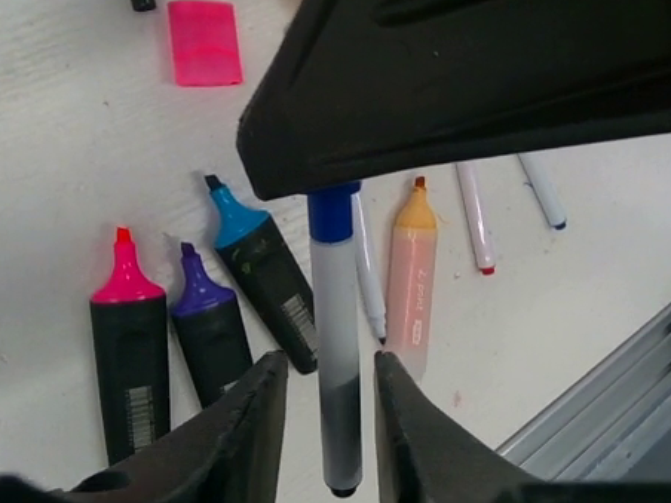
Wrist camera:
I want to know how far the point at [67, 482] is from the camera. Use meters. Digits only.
0.230
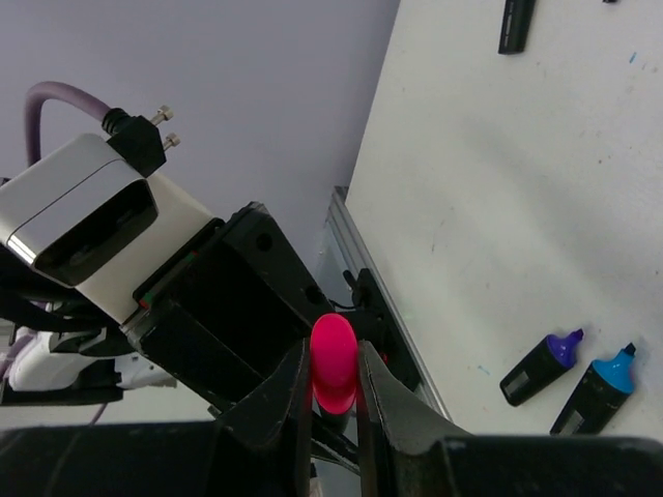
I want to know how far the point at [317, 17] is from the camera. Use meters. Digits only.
0.552
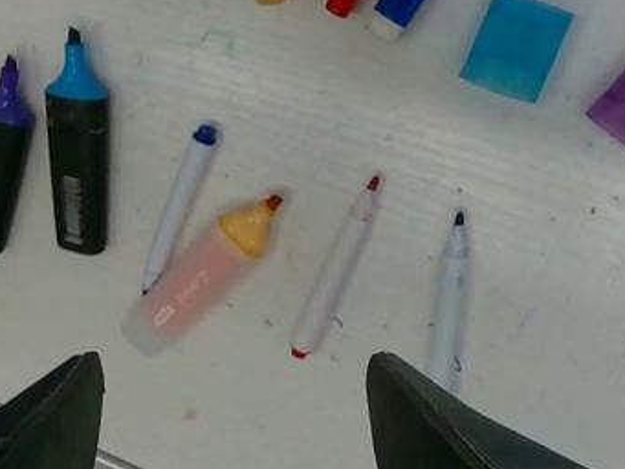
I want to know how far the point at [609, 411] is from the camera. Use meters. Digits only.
0.290
